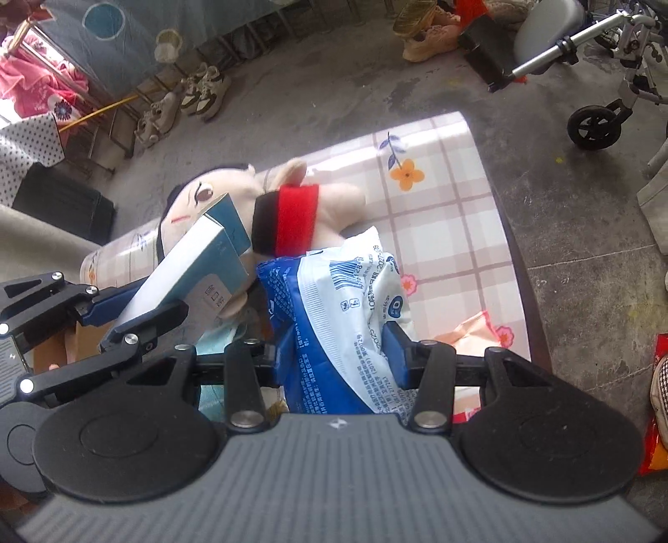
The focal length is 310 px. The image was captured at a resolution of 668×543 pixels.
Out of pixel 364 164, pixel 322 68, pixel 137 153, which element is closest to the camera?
pixel 364 164

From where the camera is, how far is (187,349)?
0.308 feet

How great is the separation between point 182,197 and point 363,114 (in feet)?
2.594

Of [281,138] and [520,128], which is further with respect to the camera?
[281,138]

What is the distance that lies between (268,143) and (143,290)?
964mm

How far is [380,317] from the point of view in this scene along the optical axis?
14.8 cm

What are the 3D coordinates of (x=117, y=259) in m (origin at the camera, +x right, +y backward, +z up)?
(-0.413, -0.484, -0.002)

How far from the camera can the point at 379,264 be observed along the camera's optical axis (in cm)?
15.4

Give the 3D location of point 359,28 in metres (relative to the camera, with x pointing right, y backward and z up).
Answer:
(0.093, -1.064, 0.975)

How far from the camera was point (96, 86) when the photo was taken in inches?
47.26

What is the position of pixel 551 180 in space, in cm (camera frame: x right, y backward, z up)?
(57.7, -68.5, 21.1)

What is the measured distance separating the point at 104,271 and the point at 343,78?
3.184 feet

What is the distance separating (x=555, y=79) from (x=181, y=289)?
119.3cm

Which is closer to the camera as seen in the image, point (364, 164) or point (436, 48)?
point (364, 164)

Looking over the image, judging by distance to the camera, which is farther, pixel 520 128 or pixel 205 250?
pixel 520 128

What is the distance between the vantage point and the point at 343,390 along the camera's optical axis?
0.133 m

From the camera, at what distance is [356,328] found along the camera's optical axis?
0.137m

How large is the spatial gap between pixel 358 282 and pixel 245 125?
1.138 meters

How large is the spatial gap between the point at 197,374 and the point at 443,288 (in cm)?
24.4

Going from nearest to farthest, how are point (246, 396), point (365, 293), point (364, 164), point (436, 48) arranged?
point (246, 396) < point (365, 293) < point (364, 164) < point (436, 48)

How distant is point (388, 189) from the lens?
32.9 centimetres

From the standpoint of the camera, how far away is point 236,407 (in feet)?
0.217

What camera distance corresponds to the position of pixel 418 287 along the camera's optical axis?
0.961 feet
